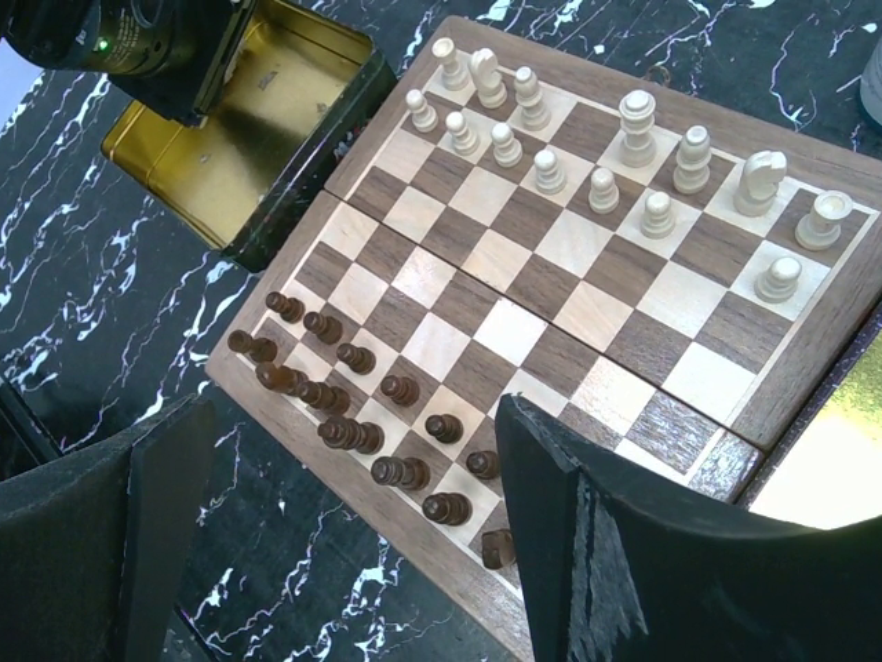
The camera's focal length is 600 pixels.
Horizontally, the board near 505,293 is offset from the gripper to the right.
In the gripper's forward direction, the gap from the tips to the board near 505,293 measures 0.145m.
